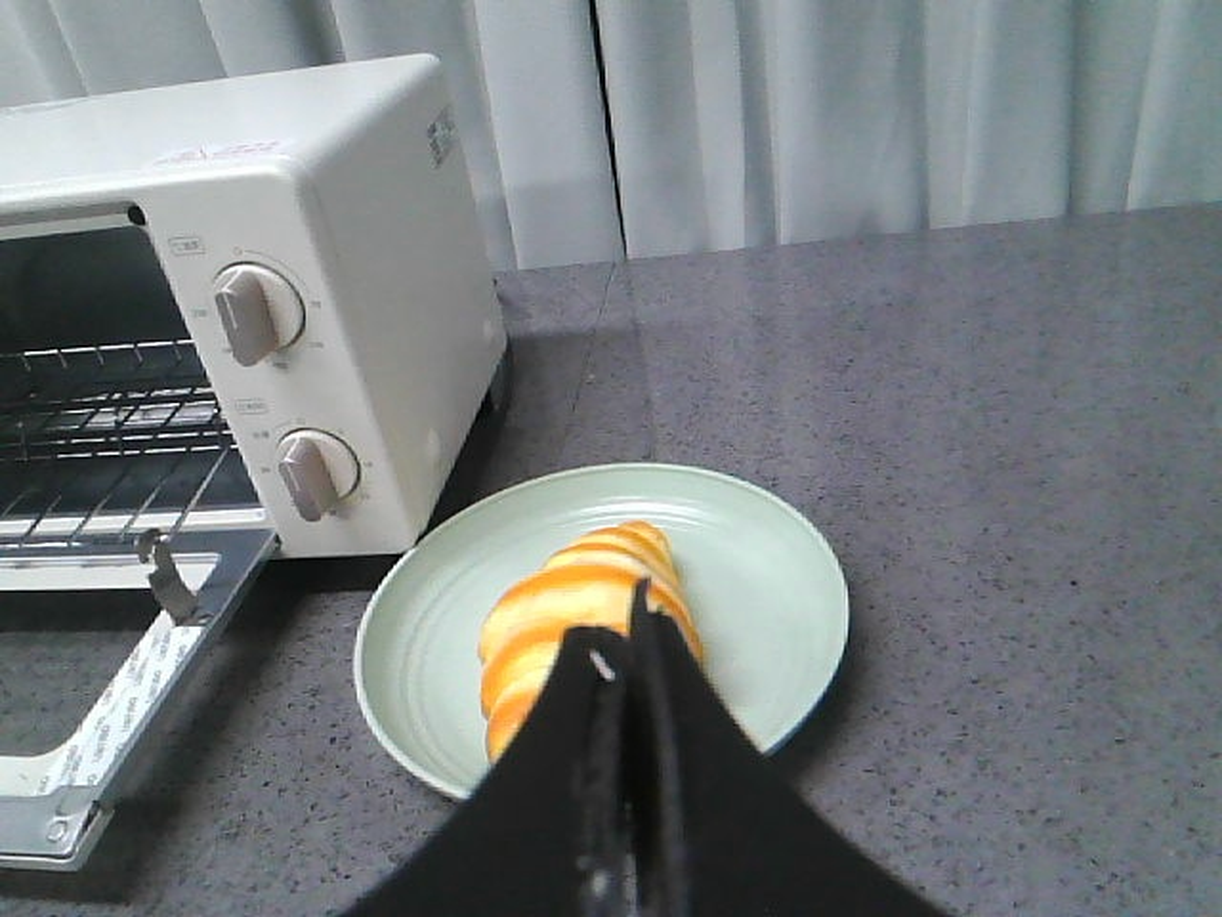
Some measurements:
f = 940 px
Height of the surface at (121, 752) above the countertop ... 0.04 m
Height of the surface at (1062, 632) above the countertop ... 0.00 m
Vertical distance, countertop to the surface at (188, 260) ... 0.17 m
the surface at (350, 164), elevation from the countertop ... 0.19 m
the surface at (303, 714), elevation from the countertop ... 0.00 m
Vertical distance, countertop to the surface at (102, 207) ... 0.19 m
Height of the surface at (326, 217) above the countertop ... 0.18 m
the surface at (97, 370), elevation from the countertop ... 0.05 m
